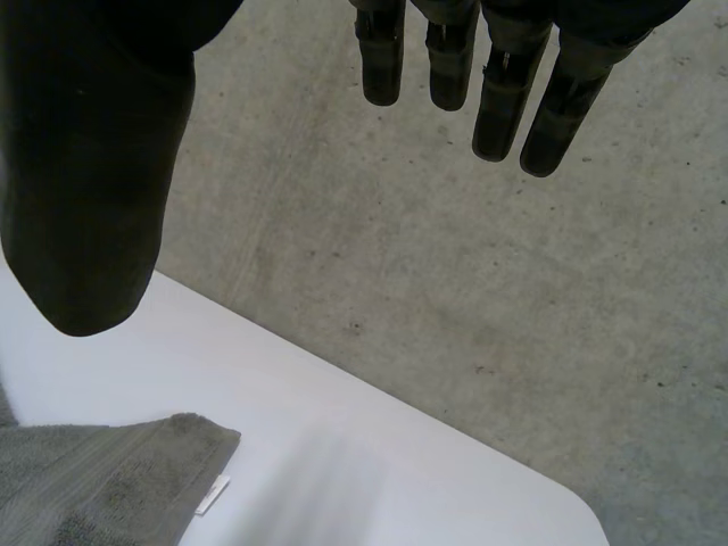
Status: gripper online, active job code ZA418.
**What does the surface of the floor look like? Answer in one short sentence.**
The floor is mottled grey with small dark specks.

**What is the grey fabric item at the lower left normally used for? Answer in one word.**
Drying

**Which has the larger depth value, the small white tag at [213, 495] or the surface at [388, 147]?**
The surface at [388, 147]

**Estimate how far the small white tag at [213, 495] lies from the surface at [622, 200] in the physical scene.**
Roughly 60.0 cm

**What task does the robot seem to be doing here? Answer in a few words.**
Handling a towel on a table

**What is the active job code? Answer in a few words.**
ZA418

